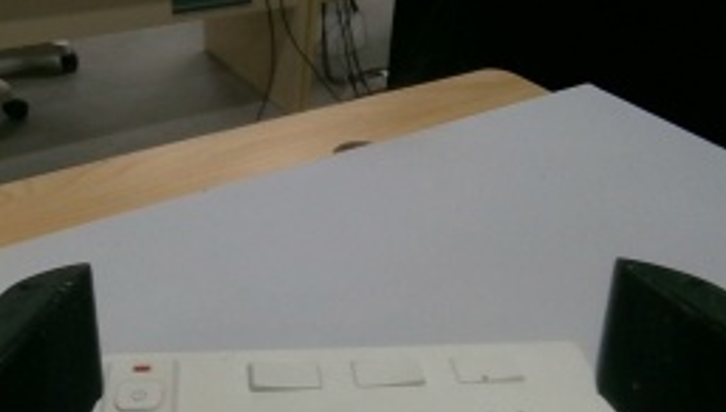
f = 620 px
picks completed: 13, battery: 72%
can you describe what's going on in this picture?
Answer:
a white object with a red mark and some rectangular outlines sits at the bottom between two dark gripper fingers. behind it is a pale grey sheet or board lying on a wooden table. further back there's a grey floor with hanging cables, some wooden furniture and a couple of dark casters.
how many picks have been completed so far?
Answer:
13 picks have been completed.
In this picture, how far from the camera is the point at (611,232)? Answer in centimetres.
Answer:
41.3 cm
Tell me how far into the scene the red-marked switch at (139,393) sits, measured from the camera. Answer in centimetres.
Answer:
22.4 cm
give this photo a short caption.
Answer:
gripper over a white panel on a desk
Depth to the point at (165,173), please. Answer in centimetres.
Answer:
43.4 cm
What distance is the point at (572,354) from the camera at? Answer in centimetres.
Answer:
28.3 cm
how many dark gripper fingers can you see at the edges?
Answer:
there are two, one on each side.
